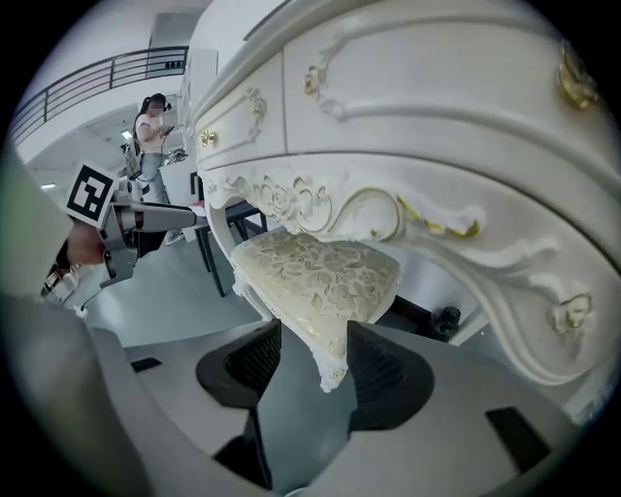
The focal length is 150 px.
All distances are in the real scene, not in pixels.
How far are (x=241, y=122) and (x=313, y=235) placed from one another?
0.594 feet

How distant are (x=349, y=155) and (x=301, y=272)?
7.82 inches

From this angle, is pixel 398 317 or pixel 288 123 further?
pixel 398 317

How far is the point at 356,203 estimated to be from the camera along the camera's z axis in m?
0.096

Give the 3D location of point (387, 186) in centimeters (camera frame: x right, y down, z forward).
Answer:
(4.3, -3.5, 7.6)

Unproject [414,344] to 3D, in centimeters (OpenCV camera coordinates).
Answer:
(5.5, 5.2, 6.1)

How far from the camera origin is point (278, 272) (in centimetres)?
25.4

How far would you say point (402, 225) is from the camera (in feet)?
0.257

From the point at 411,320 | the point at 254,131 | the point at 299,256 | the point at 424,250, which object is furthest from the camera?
the point at 411,320

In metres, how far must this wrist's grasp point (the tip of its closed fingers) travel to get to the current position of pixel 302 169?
0.122

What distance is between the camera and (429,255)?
0.073 meters

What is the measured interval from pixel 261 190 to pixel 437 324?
627 mm

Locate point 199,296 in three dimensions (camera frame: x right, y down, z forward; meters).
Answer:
(-0.649, 0.280, 0.690)

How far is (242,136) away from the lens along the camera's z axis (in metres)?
0.158

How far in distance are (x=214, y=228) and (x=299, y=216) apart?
46.2cm

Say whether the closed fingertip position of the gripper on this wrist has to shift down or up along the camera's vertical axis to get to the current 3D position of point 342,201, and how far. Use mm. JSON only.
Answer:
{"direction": "up", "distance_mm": 87}

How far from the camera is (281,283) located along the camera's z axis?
0.234 m

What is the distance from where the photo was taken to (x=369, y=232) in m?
0.097

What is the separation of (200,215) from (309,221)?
24.83 inches

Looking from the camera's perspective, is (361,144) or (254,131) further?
(254,131)

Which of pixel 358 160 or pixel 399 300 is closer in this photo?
pixel 358 160

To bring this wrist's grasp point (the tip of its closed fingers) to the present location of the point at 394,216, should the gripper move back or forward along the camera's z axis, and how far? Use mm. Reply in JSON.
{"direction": "back", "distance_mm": 27}

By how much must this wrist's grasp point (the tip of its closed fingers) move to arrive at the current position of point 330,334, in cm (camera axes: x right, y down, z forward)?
(2.9, 6.0, 6.7)

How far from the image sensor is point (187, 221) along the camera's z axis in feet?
0.494

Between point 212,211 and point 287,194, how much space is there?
0.433m

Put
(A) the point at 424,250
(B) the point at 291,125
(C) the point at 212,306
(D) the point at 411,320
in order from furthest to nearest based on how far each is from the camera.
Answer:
(C) the point at 212,306 → (D) the point at 411,320 → (B) the point at 291,125 → (A) the point at 424,250

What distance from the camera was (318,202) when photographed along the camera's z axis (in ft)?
0.391
